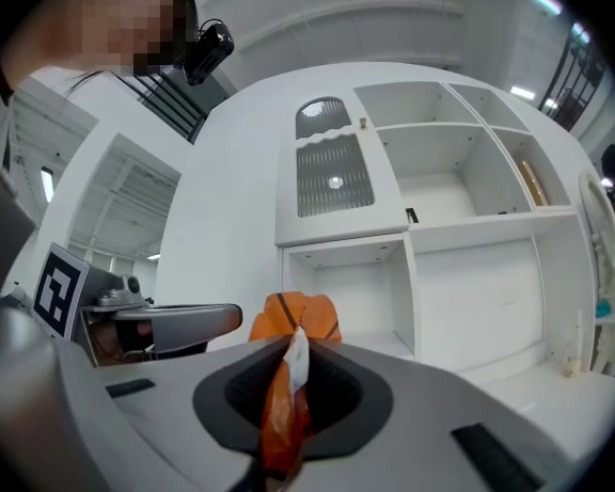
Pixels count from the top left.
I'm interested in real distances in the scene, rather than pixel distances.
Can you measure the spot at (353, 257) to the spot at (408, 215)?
About 29.8 centimeters

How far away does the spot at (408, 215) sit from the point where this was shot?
About 53.1 centimeters

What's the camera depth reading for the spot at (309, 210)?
About 37.7 centimeters

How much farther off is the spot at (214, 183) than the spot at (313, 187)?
About 62.0 centimeters

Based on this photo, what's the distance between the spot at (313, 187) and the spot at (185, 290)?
About 95.6 centimeters

